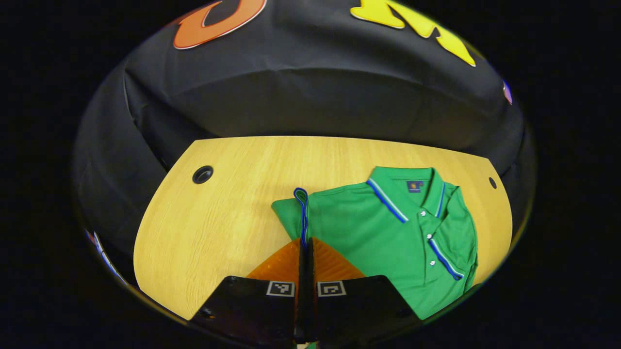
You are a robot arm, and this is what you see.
In this image, is the sleeve seen at (296, 213) over 400 millimeters away from the camera?
[A] No
[B] Yes
Answer:
A
what is the distance from camera to the spot at (236, 236) minus the distance to the spot at (335, 282)
[A] 88 millimeters
[B] 137 millimeters
Answer:
B
How far are the sleeve seen at (296, 213) and the spot at (254, 89) from each other?
[A] 168 millimeters
[B] 295 millimeters
[C] 519 millimeters
[D] 913 millimeters
Answer:
B
Tell me the distance between the camera and the spot at (259, 80).
[A] 253 millimeters
[B] 149 millimeters
Answer:
A
